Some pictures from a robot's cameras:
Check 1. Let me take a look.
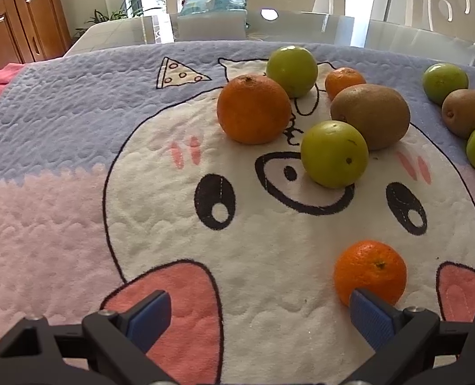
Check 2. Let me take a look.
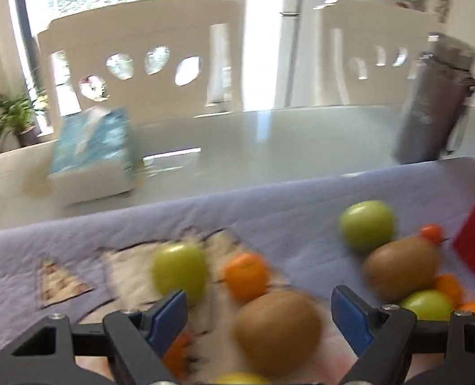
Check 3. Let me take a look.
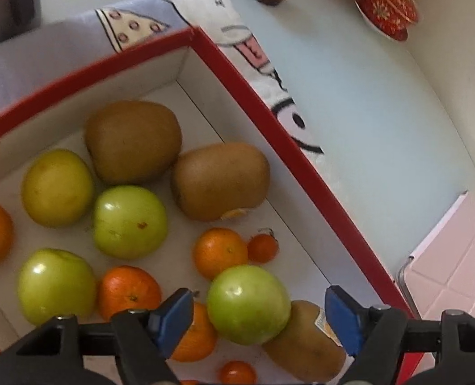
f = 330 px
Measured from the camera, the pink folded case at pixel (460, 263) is 37.5 cm away.
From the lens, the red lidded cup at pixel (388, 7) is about 41.9 cm away.
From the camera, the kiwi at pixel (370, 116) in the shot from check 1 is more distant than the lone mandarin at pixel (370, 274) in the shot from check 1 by 7.4 cm.
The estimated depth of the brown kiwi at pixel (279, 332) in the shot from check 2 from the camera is 19.8 cm.
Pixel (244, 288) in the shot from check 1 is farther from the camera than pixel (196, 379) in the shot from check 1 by 3.4 cm.
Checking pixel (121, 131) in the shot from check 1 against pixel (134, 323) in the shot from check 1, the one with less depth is pixel (134, 323) in the shot from check 1.
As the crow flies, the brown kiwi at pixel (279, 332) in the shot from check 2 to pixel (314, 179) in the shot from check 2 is 19.9 cm.
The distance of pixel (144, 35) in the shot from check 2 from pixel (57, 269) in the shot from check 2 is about 42.9 cm.
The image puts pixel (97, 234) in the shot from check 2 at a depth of 29.5 cm.
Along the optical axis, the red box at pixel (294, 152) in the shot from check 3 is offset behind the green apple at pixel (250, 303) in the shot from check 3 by 4.1 cm.
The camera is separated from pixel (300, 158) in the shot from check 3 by 21.7 cm.
